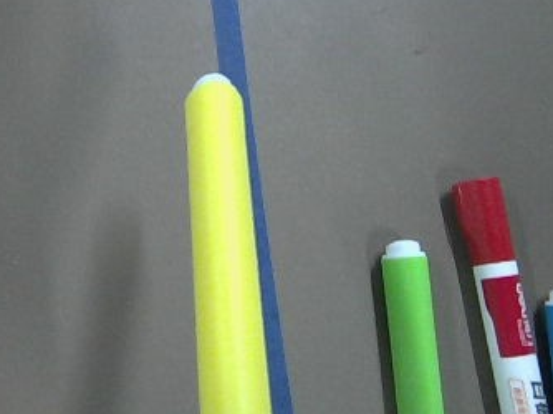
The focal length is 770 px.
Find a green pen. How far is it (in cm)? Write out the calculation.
Location: (408, 280)
Edges: (398, 410), (442, 405)
Apparent size = √((442 − 398)² + (410 − 405)²) = 44 px
Actual size ≈ 1.4 cm
Depth = focal length × actual size ÷ apparent size = 770 × 1.4 ÷ 44 = 24.5 cm
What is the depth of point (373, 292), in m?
0.26
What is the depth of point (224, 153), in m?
0.18
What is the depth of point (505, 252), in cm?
25.4
